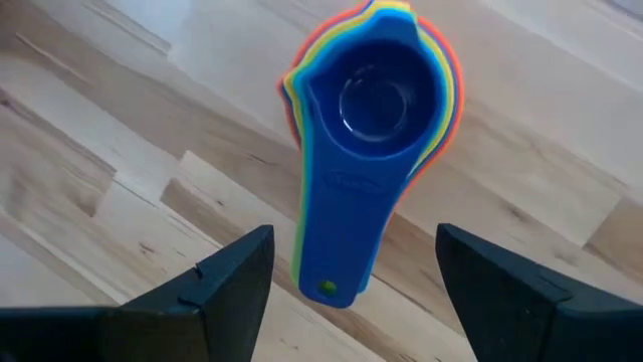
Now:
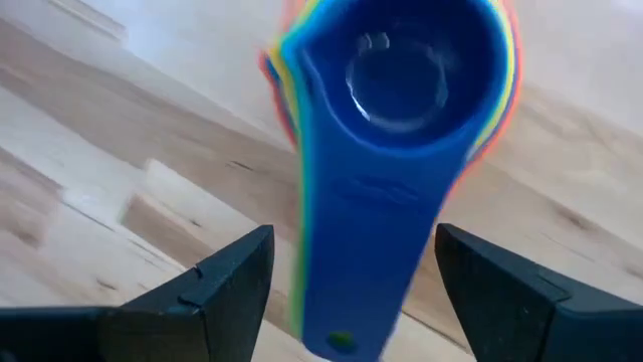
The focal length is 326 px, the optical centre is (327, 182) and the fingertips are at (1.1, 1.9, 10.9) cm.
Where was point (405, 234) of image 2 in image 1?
[370, 212]
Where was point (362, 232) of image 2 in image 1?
[341, 210]
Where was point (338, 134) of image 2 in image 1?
[329, 143]
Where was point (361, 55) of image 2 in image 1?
[348, 87]
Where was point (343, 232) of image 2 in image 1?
[328, 211]
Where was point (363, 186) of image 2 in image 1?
[345, 180]
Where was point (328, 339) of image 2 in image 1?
[318, 287]
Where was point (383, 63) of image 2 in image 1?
[365, 95]
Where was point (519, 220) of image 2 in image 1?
[472, 210]
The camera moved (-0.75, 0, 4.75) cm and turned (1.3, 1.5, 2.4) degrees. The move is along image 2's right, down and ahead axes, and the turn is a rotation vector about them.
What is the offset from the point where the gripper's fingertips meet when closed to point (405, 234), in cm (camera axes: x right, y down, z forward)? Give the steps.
Match in image 1: (370, 212)
Lens distortion: small
With the camera's turn undone = (370, 212) rotated by (-1.3, -1.5, -2.4) degrees = (363, 218)
Shift in x = 363 - 405 = -42 px
Pixels from centre = 363 - 327 = 36 px
Depth = (focal length * move right - pixels from centre * move ahead) / shift = (326 * (-0.75) - 36 * 4.75) / (-42) = (-244.5 - 171) / (-42) = -415.5 / (-42) = 9.9 cm
Right of the camera = (x - centre x) * depth / focal length = (405 - 327) * 9.9 / 326 = 2.4 cm
Down from the camera = (y - centre y) * depth / focal length = (234 - 182) * 9.9 / 326 = 1.6 cm
Offset = (right, down, depth) - fingertips = (2.4, 1.6, 9.9) - (1.1, 1.9, 10.9) = (1.3, -0.3, -1.0) cm
Is that point where the fingertips would close? yes
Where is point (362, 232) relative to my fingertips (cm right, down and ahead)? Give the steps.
Match in image 1: (341, 210)
Lens distortion: small
With the camera's turn undone = (341, 210) rotated by (-1.3, -1.5, -2.4) degrees = (334, 217)
Shift in x = 334 - 362 = -28 px
Pixels from centre = 334 - 327 = 7 px
Depth = (focal length * move right - pixels from centre * move ahead) / shift = (326 * (-0.75) - 7 * 4.75) / (-28) = (-244.5 - 33.25) / (-28) = -277.75 / (-28) = 9.9 cm
Right of the camera = (x - centre x) * depth / focal length = (362 - 327) * 9.9 / 326 = 1.1 cm
Down from the camera = (y - centre y) * depth / focal length = (232 - 182) * 9.9 / 326 = 1.5 cm
Offset = (right, down, depth) - fingertips = (1.1, 1.5, 9.9) - (1.1, 1.9, 10.9) = (0.0, -0.4, -1.0) cm
Is that point where the fingertips would close? yes
